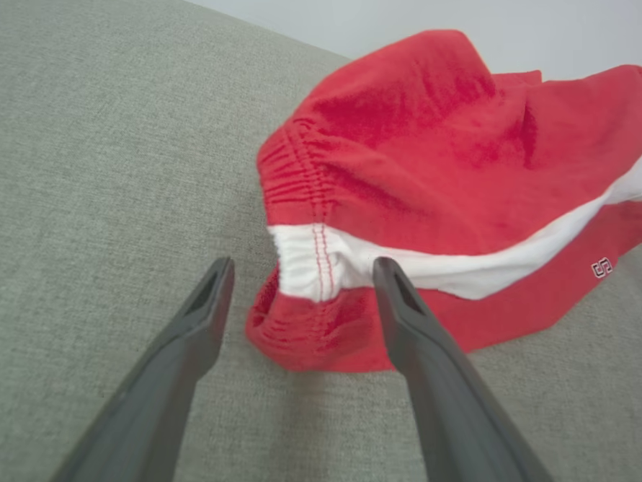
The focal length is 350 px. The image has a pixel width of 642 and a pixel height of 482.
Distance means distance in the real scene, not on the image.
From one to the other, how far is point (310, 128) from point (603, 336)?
18.9 cm

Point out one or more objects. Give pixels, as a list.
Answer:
- garment (451,149)

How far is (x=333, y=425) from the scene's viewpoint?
0.377 ft

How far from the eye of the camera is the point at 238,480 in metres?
0.098

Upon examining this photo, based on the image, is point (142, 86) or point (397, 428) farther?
point (142, 86)

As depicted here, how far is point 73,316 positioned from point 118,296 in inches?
0.56

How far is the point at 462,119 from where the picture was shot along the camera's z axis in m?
0.159

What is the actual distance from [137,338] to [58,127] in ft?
0.354

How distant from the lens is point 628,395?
6.71 inches

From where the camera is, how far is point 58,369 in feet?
0.318

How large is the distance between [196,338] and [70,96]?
0.158 m

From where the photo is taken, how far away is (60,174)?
0.433ft

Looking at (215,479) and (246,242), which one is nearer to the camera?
(215,479)

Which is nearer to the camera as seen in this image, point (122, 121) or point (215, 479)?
point (215, 479)

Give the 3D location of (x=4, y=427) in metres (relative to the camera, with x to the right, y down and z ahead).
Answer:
(-0.084, 0.050, 0.085)

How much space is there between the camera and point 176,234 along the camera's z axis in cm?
13.4

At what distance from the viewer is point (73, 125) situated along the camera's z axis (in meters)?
0.149

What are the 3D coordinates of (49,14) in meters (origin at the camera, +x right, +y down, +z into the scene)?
(-0.176, -0.147, 0.205)
